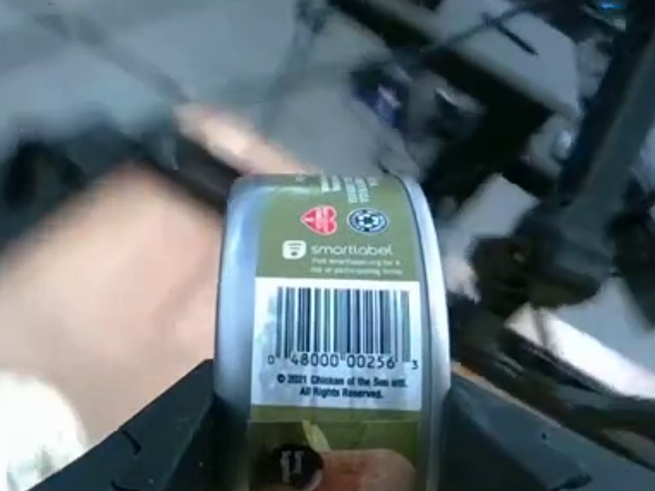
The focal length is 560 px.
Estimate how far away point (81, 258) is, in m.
0.433
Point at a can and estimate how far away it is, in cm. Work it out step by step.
Location: (332, 318)
Edges: (215, 375), (449, 375)
Size in pixels = 449 - 215 = 234 px
Physical size ~ 3.6 cm
Distance from the camera = focal length * physical size / size in pixels = 560 * 3.6 / 234 = 8.6 cm
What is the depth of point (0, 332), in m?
0.364
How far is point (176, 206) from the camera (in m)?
0.516
